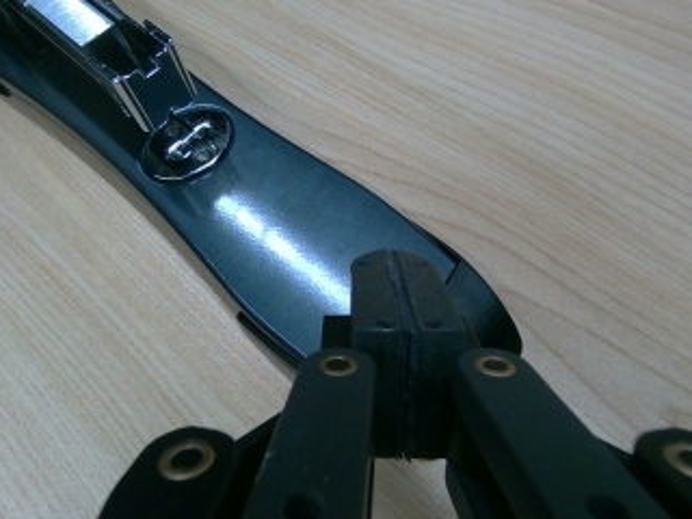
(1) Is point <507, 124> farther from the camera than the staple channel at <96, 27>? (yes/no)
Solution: Yes.
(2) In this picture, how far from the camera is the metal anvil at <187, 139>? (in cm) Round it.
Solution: 14 centimetres from the camera.
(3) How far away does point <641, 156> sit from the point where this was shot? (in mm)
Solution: 146 millimetres.
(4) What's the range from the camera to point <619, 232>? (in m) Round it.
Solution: Maybe 0.14 metres.
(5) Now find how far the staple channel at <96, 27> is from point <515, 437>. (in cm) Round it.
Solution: My estimate is 14 centimetres.
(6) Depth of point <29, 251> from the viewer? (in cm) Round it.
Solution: Depth: 14 centimetres.
